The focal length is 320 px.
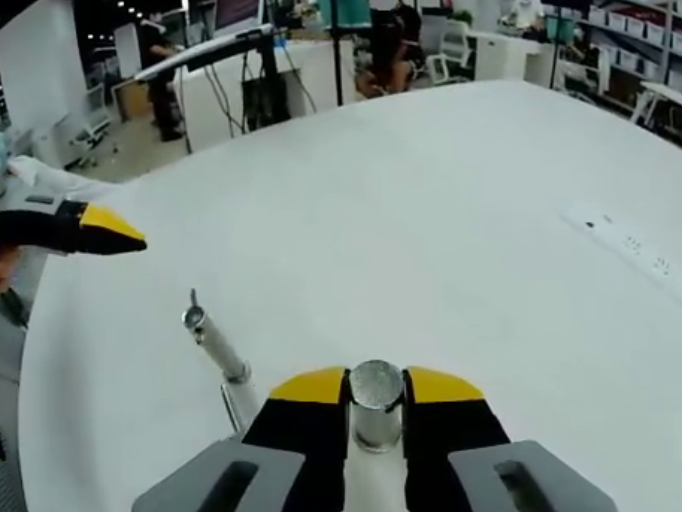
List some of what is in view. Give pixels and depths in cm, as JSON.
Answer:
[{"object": "upright metal pin", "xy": [376, 426], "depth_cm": 11.7}]

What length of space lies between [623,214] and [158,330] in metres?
0.47

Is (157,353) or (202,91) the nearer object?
(157,353)

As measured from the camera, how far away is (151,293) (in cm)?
24.4

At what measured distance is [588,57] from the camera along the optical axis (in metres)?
2.50

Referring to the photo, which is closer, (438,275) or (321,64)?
(438,275)

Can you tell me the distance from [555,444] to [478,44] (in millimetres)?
3610

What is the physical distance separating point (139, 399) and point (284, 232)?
192 mm

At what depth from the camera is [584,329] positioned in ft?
0.56

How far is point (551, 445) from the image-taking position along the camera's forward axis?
12.3cm

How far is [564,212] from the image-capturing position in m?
0.27

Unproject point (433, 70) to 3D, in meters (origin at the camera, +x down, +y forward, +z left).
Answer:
(-1.429, 2.074, -0.709)

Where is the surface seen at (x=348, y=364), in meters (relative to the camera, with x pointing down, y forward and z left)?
(0.066, 0.185, -0.004)

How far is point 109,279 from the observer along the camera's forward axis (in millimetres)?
261

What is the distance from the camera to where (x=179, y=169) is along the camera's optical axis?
430 millimetres

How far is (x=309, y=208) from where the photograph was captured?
312 millimetres

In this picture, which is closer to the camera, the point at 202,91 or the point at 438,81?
the point at 202,91

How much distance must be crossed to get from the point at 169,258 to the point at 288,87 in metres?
1.97
